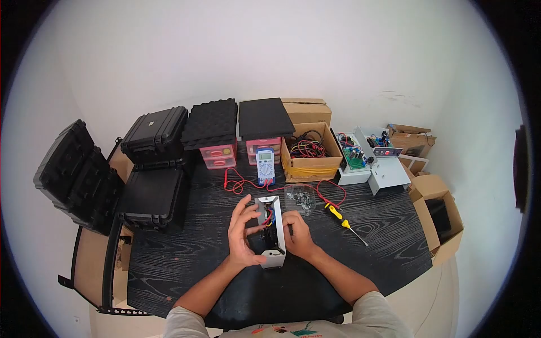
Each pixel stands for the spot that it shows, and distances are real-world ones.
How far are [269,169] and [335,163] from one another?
0.799ft

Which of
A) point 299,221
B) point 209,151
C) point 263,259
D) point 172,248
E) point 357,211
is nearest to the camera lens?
point 263,259

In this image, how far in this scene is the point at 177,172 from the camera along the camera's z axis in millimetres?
567

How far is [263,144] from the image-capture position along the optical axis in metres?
0.65

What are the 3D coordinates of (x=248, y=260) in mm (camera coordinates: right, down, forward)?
(-32, 193, 324)

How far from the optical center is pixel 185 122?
633 mm

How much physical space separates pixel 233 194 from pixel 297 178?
245mm

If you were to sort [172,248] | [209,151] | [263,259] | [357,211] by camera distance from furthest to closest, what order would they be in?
[209,151] > [357,211] > [172,248] > [263,259]

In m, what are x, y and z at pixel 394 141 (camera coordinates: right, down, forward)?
(1.254, -0.256, 1.291)

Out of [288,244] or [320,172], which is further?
[320,172]

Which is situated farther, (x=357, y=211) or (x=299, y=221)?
(x=357, y=211)

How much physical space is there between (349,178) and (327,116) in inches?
21.37

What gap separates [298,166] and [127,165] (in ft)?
2.69

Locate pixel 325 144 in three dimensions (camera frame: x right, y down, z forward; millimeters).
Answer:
(259, -102, 684)

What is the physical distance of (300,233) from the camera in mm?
385

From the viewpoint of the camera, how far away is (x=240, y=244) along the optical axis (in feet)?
1.12

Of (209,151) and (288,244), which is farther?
(209,151)

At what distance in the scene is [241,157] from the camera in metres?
0.76

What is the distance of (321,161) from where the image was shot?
57.7 centimetres

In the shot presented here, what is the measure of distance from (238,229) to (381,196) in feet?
1.93

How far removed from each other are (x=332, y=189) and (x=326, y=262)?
0.32 meters

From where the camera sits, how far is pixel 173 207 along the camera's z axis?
1.591ft

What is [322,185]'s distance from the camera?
0.65 meters
